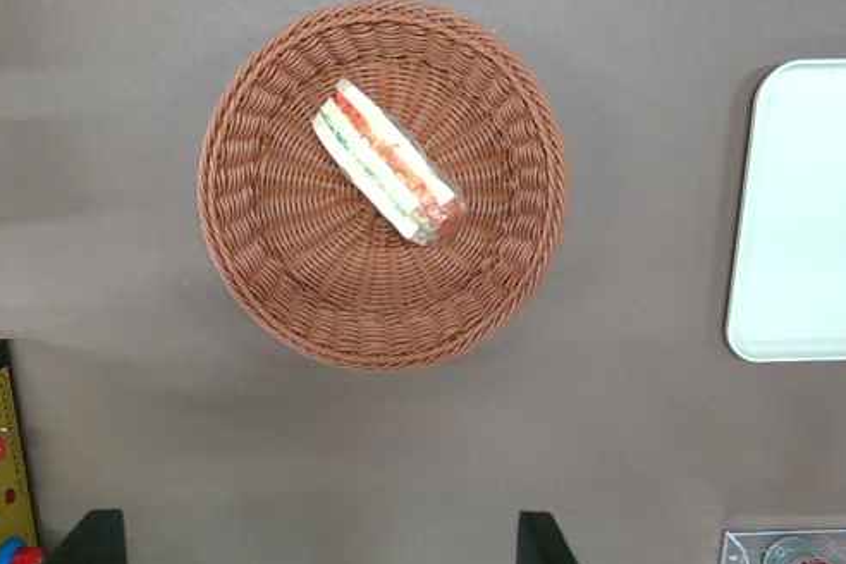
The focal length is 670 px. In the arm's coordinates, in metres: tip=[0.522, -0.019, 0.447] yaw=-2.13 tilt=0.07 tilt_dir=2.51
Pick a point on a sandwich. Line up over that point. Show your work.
Sandwich: pixel (386, 160)
Where the gripper would land: (361, 252)
Error right in the image ≈ 0.020 m
Error up in the image ≈ 0.080 m
Image right, in the arm's axes = (cos(yaw), sin(yaw)) = (cos(-2.13), sin(-2.13)) = (-0.531, -0.848)
Image up, in the arm's axes = (-sin(yaw), cos(yaw)) = (0.848, -0.531)
Move = error right × image right + error up × image up = 0.020 × (-0.531, -0.848) + 0.080 × (0.848, -0.531) = (0.057, -0.059) m
Target = tip + move = (0.522, -0.019) + (0.057, -0.059) = (0.579, -0.078) m
Distance to move = √(0.057² + (-0.059)²) = 0.082 m
Lined up already (within 0.02 m)? 0.082 ≥ 0.02, so no
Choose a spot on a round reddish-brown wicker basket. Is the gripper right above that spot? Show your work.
Round reddish-brown wicker basket: pixel (270, 265)
Where the gripper would land: (361, 252)
Error right in the image ≈ -0.079 m
Error up in the image ≈ -0.009 m
Image right, in the arm's axes = (cos(yaw), sin(yaw)) = (cos(-2.13), sin(-2.13)) = (-0.531, -0.848)
Image up, in the arm's axes = (-sin(yaw), cos(yaw)) = (0.848, -0.531)
Move = error right × image right + error up × image up = -0.079 × (-0.531, -0.848) + (-0.009) × (0.848, -0.531) = (0.034, 0.072) m
Target = tip + move = (0.522, -0.019) + (0.034, 0.072) = (0.556, 0.053) m
Distance to move = √(0.034² + 0.072²) = 0.080 m
Lined up (within 0.02 m)? 0.080 ≥ 0.02, so no
